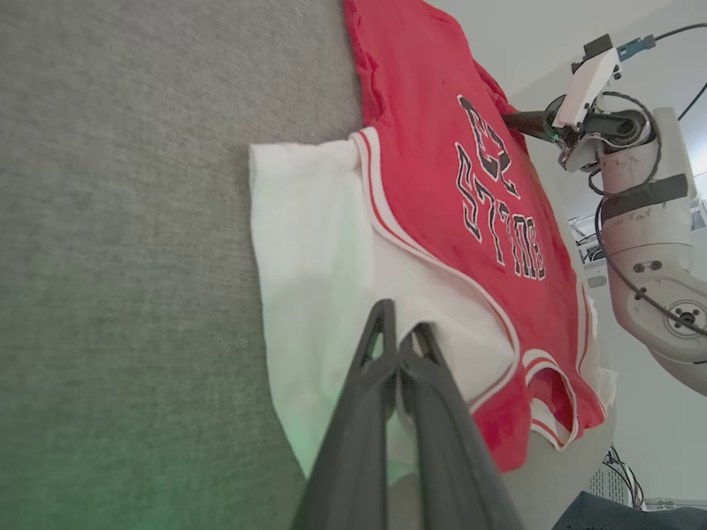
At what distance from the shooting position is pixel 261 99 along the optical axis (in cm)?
13.3

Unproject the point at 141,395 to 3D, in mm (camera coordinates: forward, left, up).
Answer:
(95, 52, -32)

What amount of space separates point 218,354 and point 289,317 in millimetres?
23

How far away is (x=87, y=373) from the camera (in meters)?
0.089

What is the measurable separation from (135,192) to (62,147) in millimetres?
18

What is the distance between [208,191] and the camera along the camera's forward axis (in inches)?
4.45

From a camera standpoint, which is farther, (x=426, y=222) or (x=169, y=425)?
(x=426, y=222)

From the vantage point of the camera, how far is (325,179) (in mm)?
139

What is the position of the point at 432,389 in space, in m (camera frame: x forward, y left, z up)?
(0.072, -0.016, -0.025)

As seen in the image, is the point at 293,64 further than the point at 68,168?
Yes

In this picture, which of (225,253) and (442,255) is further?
(442,255)

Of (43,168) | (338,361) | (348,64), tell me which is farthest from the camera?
(348,64)

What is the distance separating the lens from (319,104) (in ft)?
0.506

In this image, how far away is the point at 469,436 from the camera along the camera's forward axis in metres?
0.061

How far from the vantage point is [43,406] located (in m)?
0.083

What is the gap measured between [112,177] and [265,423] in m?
0.080

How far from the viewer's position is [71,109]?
94mm

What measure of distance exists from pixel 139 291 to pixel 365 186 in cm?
8.9

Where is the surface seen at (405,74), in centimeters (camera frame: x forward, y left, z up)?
(21.3, -3.1, 11.5)

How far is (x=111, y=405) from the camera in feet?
0.299

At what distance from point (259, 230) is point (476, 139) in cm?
22.0

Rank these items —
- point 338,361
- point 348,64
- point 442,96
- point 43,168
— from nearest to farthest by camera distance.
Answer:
point 43,168, point 338,361, point 348,64, point 442,96

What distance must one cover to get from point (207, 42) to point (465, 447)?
5.52 inches
